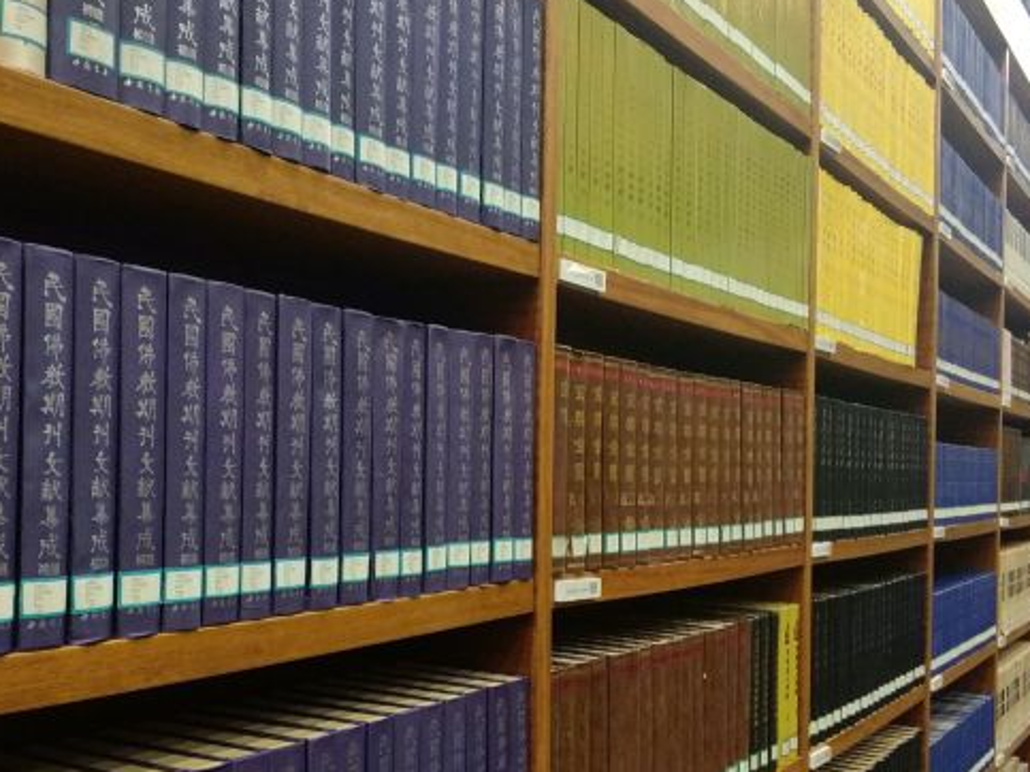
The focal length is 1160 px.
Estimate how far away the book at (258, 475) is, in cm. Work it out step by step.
Opposite edges: (262, 291), (255, 618)
True size ≈ 28.4 cm
Apparent size = sqrt((262 - 255)^2 + (618 - 291)^2) = 327 px
Distance from the camera = focal length * true size / apparent size = 1160 * 28.4 / 327 = 100.7 cm
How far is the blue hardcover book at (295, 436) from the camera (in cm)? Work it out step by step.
Opposite edges: (295, 298), (289, 613)
True size ≈ 28.4 cm
Apparent size = sqrt((295 - 289)^2 + (613 - 298)^2) = 315 px
Distance from the camera = focal length * true size / apparent size = 1160 * 28.4 / 315 = 104.6 cm
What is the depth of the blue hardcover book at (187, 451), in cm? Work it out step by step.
Opposite edges: (187, 276), (182, 630)
True size ≈ 28.8 cm
Apparent size = sqrt((187 - 182)^2 + (630 - 276)^2) = 354 px
Distance from the camera = focal length * true size / apparent size = 1160 * 28.8 / 354 = 94.4 cm
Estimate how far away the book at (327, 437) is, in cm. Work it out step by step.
Opposite edges: (329, 306), (323, 607)
True size ≈ 28.1 cm
Apparent size = sqrt((329 - 323)^2 + (607 - 306)^2) = 301 px
Distance from the camera = focal length * true size / apparent size = 1160 * 28.1 / 301 = 108.3 cm
